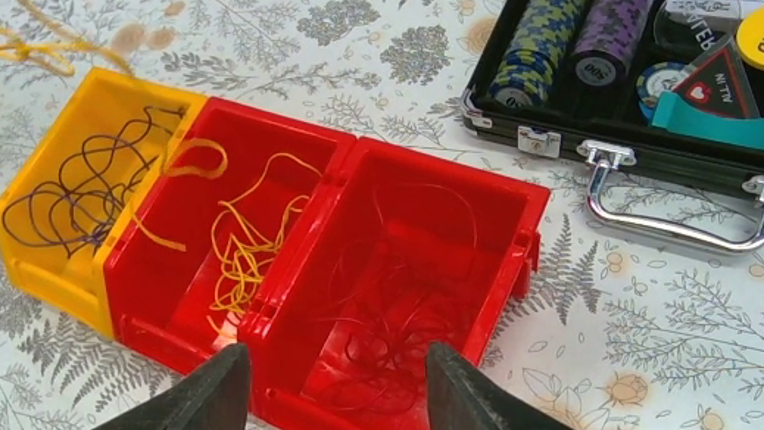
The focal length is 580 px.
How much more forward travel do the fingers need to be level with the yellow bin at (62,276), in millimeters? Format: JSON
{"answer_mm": 220}
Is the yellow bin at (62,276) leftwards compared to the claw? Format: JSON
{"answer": true}
